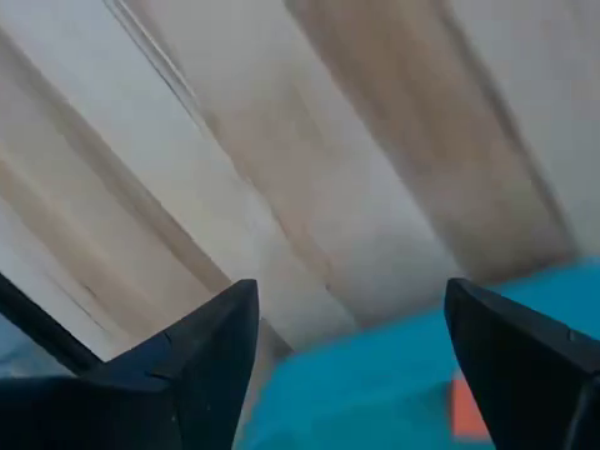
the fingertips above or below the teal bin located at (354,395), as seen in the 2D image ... above
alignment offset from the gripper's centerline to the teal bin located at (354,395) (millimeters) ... right by 2, down by 54
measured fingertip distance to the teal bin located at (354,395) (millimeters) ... 58
